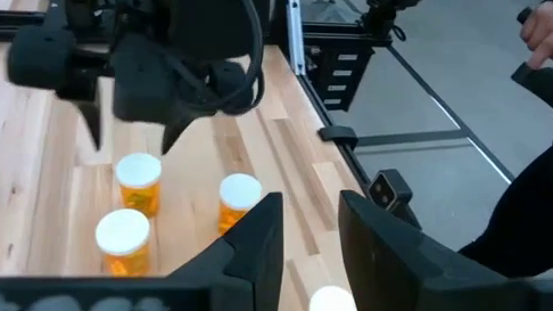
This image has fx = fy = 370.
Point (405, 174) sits 182 centimetres from the camera.
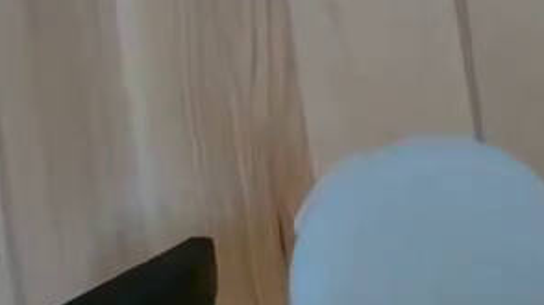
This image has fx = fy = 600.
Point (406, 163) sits 9 centimetres from the camera.
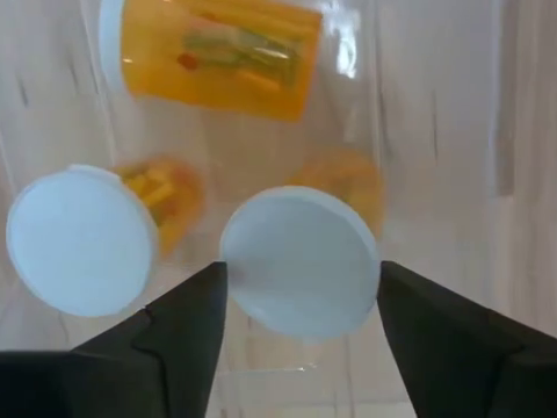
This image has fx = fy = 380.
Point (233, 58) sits 12 centimetres from the camera.
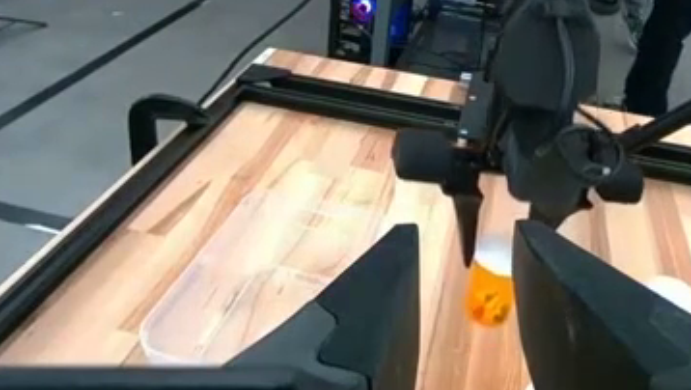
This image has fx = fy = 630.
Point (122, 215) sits 65 centimetres from the camera.
